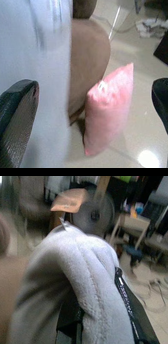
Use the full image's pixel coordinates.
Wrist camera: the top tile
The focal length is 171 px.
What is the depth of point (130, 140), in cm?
87.9
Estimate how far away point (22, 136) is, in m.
0.076
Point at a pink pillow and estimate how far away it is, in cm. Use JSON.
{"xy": [109, 105], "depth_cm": 61.2}
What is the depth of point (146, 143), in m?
0.877
